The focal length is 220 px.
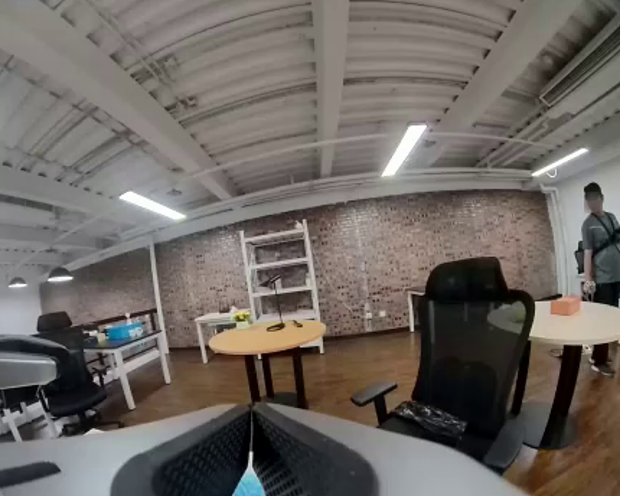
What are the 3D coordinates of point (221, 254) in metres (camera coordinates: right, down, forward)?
(-1.642, 0.087, 3.856)

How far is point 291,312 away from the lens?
3.590m

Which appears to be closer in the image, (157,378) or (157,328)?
(157,378)

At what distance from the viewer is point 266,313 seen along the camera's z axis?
370.2 centimetres

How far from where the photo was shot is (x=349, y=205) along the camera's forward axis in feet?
13.161

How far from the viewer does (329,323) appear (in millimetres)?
3687

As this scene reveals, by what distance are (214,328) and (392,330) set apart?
128.80 inches

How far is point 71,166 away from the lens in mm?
1642

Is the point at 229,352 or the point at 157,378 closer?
the point at 229,352

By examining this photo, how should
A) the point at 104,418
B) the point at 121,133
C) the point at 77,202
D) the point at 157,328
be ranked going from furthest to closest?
the point at 157,328 → the point at 77,202 → the point at 121,133 → the point at 104,418

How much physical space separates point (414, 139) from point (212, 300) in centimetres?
388.5

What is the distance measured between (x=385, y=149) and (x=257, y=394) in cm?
369.4

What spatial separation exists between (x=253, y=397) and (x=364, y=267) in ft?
9.470

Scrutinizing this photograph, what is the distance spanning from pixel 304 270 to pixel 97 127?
348.8 centimetres

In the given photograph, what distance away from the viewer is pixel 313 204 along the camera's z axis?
393.8 centimetres

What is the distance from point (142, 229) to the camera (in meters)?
3.576

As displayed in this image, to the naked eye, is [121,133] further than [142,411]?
Yes

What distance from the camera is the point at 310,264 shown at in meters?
3.187

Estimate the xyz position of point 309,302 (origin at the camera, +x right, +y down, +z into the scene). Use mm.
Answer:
(6, 933, 3751)

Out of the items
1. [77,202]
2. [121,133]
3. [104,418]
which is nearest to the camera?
[104,418]

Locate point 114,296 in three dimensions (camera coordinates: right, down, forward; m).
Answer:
(-4.452, 0.953, 3.635)

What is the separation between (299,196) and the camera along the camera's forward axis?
12.980 ft

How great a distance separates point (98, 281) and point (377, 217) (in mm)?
6365
